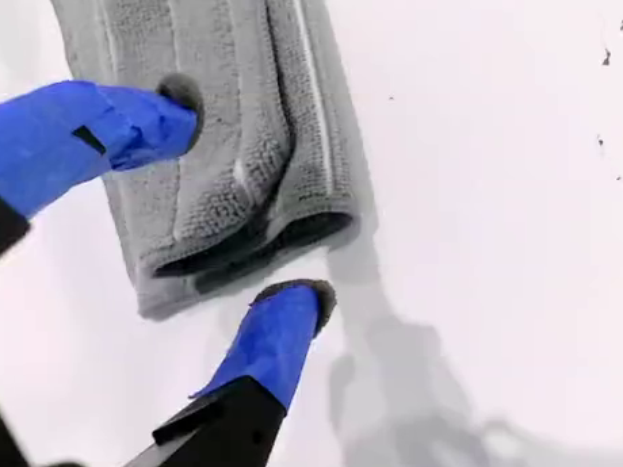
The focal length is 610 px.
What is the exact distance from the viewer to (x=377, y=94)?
0.673 feet

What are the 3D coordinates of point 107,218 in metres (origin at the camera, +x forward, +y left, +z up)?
(0.303, 0.098, 0.007)

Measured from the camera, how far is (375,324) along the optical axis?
20.9 centimetres

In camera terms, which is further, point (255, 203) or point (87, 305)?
point (87, 305)

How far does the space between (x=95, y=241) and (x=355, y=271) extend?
0.157 metres

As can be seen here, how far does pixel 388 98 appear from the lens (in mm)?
203

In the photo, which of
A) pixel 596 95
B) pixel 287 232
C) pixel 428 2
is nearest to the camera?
pixel 596 95

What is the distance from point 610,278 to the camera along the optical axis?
0.523 ft

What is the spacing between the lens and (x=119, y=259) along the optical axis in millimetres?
300

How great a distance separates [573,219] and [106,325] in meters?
0.230

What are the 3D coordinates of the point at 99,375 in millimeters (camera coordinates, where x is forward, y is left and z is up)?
(313, 104, -70)

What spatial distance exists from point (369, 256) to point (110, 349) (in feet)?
0.522

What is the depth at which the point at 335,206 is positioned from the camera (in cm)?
20.4

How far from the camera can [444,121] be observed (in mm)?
189

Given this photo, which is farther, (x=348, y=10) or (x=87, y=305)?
(x=87, y=305)

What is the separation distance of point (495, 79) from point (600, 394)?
9.4cm

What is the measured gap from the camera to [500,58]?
177mm

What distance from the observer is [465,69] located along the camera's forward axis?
0.604ft

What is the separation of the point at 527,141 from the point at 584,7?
0.039m

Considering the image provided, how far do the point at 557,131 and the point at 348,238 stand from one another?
0.080 meters

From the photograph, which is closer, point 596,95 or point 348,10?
point 596,95

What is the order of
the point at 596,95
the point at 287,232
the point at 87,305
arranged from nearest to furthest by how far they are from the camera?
the point at 596,95
the point at 287,232
the point at 87,305

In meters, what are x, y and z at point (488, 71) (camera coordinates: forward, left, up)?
(0.180, -0.053, 0.049)
